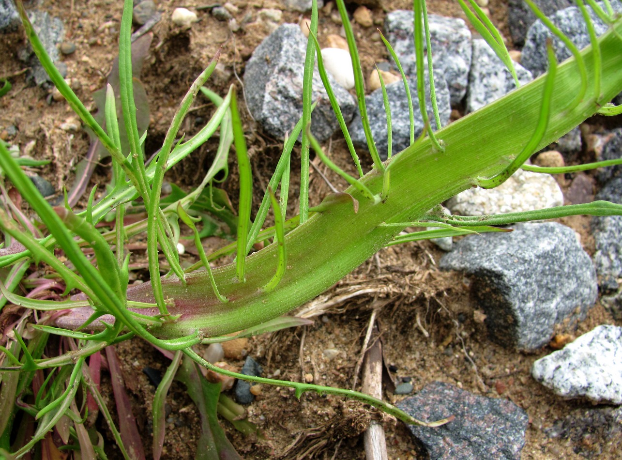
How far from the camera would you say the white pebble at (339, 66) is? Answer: 220 mm.
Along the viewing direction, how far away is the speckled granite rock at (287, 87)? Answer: 201 mm.
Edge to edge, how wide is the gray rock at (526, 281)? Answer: 50 mm.
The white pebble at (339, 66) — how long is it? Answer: 17 mm.
